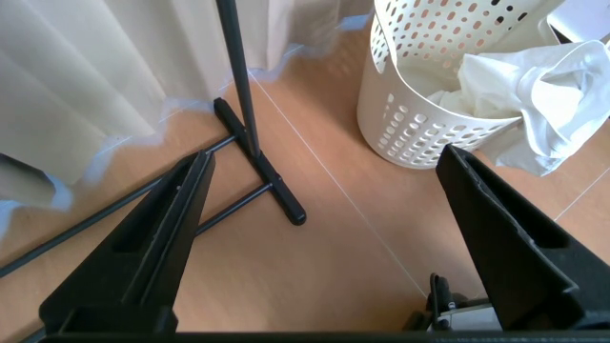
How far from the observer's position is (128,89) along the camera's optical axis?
2.216 feet

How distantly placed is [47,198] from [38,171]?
3.09 inches

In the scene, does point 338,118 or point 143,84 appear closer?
point 143,84

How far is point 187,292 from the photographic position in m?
0.726

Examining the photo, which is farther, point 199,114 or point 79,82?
point 199,114

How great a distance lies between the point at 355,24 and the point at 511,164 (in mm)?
661

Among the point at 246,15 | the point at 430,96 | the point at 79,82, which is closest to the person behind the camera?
the point at 79,82

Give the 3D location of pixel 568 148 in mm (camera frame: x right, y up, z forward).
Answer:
(458, 41, 535)

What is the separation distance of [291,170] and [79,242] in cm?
55.1

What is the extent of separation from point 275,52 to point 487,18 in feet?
1.794

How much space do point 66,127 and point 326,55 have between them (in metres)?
0.721

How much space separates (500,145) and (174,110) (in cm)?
82.5

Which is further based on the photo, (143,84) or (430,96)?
(430,96)

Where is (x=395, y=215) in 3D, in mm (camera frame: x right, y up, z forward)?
(241, -116, 822)

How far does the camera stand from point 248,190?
0.824 m

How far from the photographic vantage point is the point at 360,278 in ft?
2.483

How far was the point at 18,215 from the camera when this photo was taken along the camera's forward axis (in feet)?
2.506

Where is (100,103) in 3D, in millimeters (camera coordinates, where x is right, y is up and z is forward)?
(-430, 145, 656)

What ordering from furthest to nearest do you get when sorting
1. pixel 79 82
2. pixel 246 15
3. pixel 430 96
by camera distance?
pixel 430 96 → pixel 246 15 → pixel 79 82

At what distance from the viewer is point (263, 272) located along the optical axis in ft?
2.463

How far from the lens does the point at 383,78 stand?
593 mm

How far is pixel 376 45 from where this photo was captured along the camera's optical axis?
73.7 centimetres

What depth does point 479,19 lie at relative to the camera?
2.539 ft
